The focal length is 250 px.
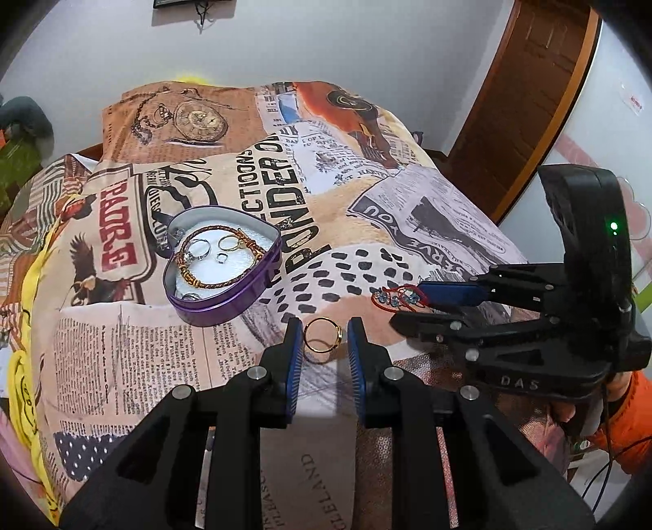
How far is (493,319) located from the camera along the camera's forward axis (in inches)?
6.99

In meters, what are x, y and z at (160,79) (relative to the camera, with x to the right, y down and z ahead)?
(-0.835, -0.918, 0.787)

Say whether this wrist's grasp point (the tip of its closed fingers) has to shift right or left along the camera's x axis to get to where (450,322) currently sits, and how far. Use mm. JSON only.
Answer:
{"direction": "right", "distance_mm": 74}

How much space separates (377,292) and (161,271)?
186mm

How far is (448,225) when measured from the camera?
30.9cm

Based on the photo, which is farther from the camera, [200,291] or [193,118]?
[193,118]

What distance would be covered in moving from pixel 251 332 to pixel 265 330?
0.042 feet

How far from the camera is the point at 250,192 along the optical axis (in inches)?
10.33

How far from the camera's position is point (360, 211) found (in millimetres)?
247

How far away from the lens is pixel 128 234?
0.189 metres

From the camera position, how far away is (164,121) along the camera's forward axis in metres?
0.364

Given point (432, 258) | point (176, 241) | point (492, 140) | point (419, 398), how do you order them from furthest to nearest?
point (492, 140)
point (432, 258)
point (176, 241)
point (419, 398)

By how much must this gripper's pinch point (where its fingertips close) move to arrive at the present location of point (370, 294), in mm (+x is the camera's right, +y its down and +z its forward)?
(32, -12, 46)

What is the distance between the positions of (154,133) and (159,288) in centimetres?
36.7

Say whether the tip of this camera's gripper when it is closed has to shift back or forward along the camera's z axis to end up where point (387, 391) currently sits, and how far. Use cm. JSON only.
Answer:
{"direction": "back", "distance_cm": 5.8}

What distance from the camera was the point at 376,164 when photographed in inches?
13.52

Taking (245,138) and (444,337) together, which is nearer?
(444,337)

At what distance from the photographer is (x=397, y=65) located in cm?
120.6

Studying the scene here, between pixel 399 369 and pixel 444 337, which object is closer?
pixel 399 369

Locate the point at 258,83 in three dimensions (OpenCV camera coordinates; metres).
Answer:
(-0.367, -0.972, 1.069)

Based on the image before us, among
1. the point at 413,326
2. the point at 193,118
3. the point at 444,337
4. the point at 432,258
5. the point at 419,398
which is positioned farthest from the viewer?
the point at 193,118

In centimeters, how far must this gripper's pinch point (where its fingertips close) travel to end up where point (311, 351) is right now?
2.2

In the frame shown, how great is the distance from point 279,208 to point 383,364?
21.4 cm

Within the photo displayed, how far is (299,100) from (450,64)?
1548 mm

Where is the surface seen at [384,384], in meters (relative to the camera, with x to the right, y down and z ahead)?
(0.019, 0.040, 0.075)

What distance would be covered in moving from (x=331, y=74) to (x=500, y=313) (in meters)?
1.512

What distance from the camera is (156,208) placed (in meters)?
0.213
